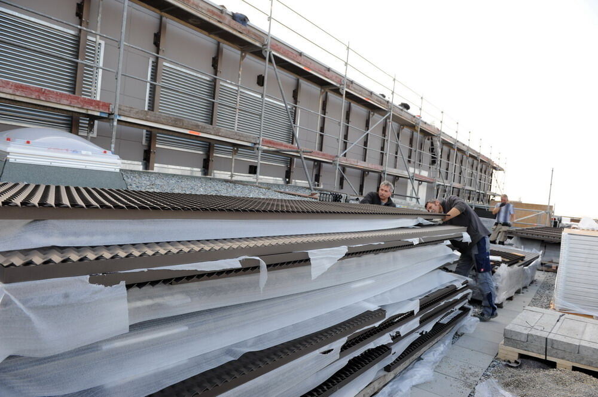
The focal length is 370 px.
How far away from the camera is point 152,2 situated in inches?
285

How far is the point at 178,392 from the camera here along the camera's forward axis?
1.38m

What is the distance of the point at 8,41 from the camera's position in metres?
5.27

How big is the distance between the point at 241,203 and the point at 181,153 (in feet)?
22.0

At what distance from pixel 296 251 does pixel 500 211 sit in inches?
485

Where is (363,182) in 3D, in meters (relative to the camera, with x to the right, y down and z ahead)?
(2.62, -0.66, 14.98)

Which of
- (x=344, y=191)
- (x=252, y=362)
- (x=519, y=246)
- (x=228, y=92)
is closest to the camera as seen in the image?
(x=252, y=362)

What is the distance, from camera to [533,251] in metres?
9.94

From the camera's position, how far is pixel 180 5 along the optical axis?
7.04m

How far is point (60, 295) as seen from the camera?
105 cm

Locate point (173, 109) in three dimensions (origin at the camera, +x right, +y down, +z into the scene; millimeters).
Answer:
(-2766, -1958, 8078)

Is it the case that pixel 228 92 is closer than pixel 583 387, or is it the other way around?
pixel 583 387

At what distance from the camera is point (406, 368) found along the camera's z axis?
3508mm

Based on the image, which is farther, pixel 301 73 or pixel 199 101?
pixel 301 73

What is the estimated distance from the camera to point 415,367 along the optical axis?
3529 mm

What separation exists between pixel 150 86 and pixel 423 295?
681cm

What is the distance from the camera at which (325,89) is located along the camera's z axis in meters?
12.1

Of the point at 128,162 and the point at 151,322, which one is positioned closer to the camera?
the point at 151,322

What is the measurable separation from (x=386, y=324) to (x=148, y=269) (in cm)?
220

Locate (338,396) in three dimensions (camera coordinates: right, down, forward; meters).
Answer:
(0.25, 1.23, 2.29)

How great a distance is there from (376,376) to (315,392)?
0.93 metres

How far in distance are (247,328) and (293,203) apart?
1.16 meters

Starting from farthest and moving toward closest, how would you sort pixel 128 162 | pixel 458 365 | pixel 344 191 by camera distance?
pixel 344 191, pixel 128 162, pixel 458 365
